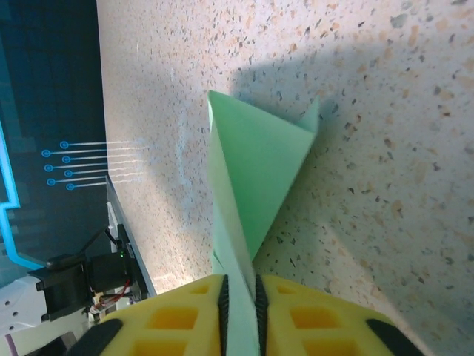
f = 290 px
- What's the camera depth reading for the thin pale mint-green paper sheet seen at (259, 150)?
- Its depth is about 12.6 cm.
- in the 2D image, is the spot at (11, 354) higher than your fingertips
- No.
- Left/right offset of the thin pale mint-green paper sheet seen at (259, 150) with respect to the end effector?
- 0.8 cm to the right, more or less.
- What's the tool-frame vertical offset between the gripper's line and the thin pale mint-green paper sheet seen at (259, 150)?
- Shift 2.8 cm up to line up.
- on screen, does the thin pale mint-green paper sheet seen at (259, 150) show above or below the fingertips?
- In the picture, the thin pale mint-green paper sheet seen at (259, 150) is above the fingertips.
